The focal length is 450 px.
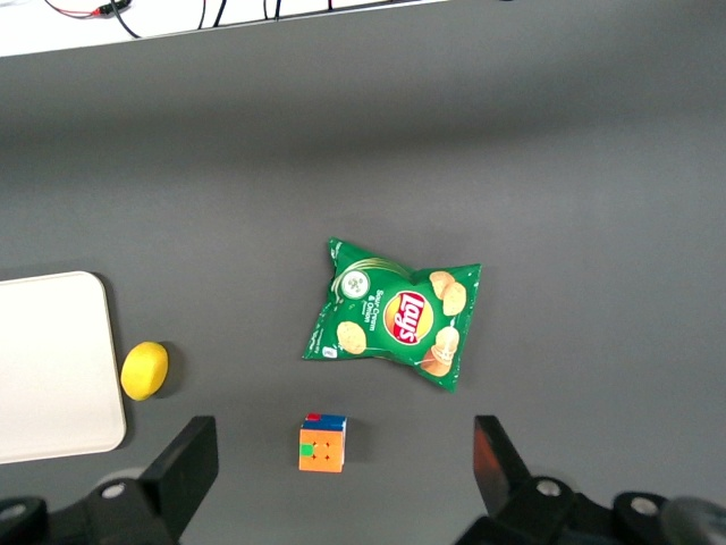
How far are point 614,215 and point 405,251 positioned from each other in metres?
0.267

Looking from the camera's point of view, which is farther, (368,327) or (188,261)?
(188,261)

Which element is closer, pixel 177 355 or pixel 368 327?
pixel 368 327

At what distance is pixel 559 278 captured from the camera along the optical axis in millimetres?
579

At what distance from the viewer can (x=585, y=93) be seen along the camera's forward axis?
570mm

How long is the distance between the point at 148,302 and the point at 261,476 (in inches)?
11.24

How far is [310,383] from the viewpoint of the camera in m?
0.609

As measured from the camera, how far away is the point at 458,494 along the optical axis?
603 millimetres

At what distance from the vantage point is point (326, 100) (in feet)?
1.943

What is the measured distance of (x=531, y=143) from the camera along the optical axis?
57.5cm

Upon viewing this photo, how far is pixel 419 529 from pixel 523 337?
29.3 cm

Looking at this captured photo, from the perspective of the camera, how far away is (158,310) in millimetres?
623

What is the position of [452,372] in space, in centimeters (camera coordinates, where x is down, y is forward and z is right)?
(12.9, 56.0, 10.2)

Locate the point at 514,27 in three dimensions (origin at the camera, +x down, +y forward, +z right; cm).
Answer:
(-30.4, 57.1, 18.2)

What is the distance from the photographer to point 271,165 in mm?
599

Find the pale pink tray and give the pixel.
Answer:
(51, 365)

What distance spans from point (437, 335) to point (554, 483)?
44.3cm
